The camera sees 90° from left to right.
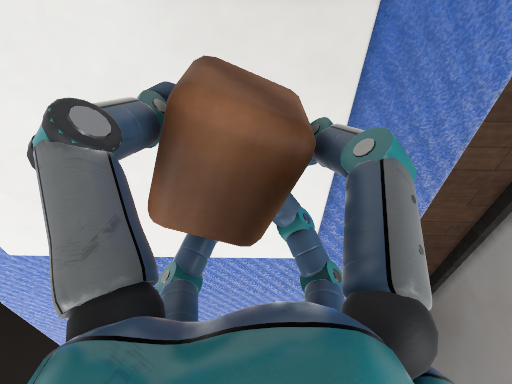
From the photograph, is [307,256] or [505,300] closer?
[307,256]

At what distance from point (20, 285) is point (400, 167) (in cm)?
83.8

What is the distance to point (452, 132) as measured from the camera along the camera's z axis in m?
0.339

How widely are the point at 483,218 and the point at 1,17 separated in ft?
6.704

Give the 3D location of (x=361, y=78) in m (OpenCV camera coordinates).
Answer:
(0.121, -0.131, 0.294)

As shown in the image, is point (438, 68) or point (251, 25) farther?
point (438, 68)

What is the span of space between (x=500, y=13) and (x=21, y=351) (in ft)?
7.735

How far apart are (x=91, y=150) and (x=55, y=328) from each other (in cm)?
101.4

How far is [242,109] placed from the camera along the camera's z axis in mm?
67

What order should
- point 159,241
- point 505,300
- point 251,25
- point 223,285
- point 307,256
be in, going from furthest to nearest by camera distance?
point 505,300 > point 223,285 > point 159,241 > point 251,25 > point 307,256

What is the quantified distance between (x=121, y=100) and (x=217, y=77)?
2.8 centimetres

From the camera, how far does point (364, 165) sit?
2.52 inches

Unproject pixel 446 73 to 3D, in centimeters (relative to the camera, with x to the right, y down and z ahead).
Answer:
(21.6, -13.4, 29.0)

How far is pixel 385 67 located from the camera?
0.939 feet

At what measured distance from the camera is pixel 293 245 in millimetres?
118

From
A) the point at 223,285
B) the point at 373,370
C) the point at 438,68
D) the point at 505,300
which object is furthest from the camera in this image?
the point at 505,300

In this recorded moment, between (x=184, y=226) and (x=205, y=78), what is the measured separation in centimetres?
4.8

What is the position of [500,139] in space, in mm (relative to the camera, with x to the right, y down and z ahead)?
(1130, -243, 1181)

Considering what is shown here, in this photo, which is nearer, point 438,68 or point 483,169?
point 438,68

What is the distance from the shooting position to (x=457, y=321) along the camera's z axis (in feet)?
5.805

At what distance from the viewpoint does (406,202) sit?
5.5 cm

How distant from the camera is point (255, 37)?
25.4 centimetres

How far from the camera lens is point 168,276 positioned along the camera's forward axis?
0.111 metres
